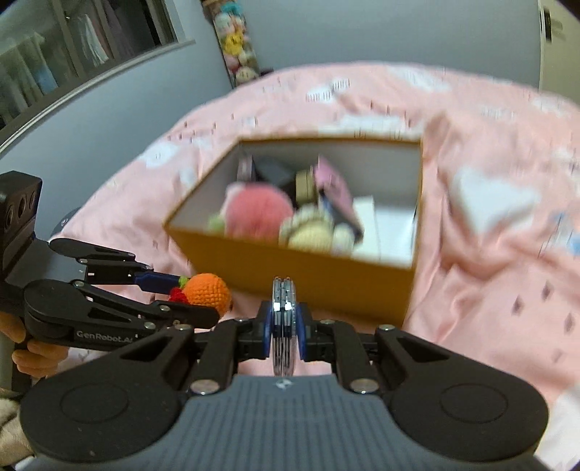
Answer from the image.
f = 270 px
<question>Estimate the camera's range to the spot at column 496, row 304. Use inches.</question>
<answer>About 7.1in.</answer>
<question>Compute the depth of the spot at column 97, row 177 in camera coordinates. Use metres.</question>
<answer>About 1.205m.</answer>
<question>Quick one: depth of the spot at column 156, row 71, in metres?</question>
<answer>About 1.380m.</answer>
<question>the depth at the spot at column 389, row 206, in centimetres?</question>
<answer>About 38.9cm.</answer>
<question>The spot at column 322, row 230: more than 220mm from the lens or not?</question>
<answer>Yes.</answer>
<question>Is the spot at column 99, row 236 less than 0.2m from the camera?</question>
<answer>No.</answer>
